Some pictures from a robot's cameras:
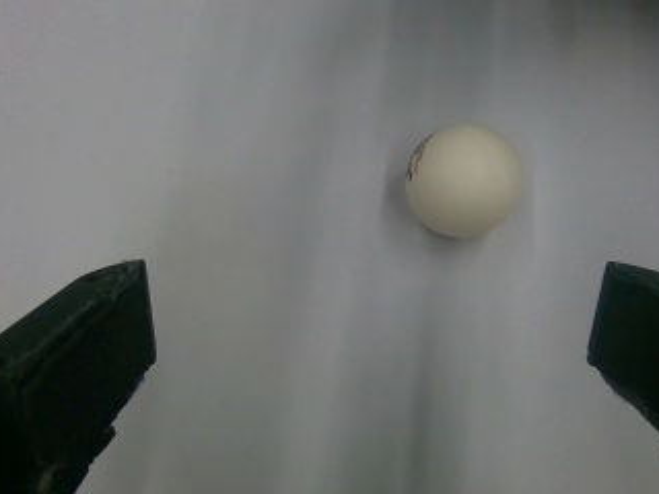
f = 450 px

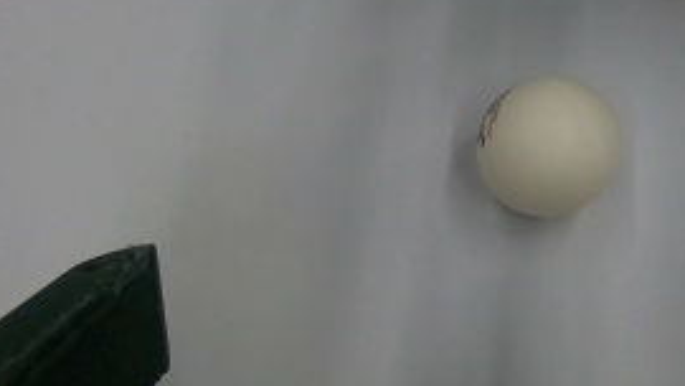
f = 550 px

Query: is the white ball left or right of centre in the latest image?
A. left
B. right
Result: B. right
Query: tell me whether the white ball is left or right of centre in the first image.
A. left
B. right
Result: B. right
